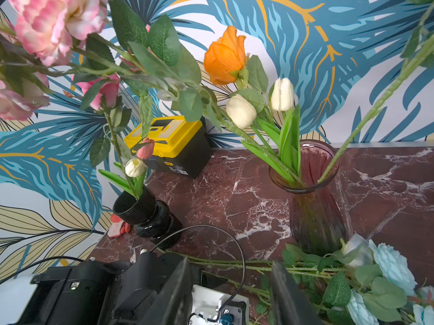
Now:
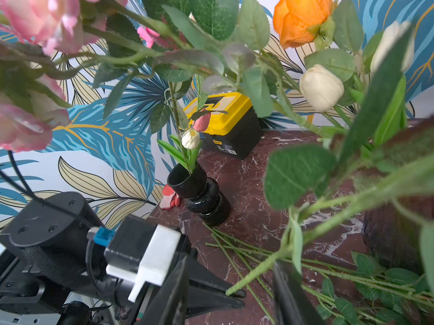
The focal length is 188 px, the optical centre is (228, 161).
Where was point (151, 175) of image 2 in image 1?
[97, 202]
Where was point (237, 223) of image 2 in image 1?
[188, 242]
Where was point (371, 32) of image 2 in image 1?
[287, 72]
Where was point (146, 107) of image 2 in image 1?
[90, 130]
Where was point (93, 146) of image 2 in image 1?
[23, 176]
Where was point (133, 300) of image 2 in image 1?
out of view
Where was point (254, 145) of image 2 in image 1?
[205, 164]
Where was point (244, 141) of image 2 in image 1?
[194, 161]
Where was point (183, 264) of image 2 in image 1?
on the gripper
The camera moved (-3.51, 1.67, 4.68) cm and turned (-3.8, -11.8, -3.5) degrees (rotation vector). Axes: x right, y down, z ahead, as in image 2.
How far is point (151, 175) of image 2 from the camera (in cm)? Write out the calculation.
Match in image 1: (97, 202)
Lens distortion: small
Corrected for the turn = (97, 202) rotated by (3.8, 11.8, 3.5) degrees = (147, 179)
Shift in x = 147 - 151 = -4 px, too small to triangulate
Estimated depth ~ 82.7 cm
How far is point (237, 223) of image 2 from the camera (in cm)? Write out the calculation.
Match in image 1: (188, 242)
Lens distortion: small, but non-square pixels can throw off triangulation
Estimated depth ~ 51.7 cm
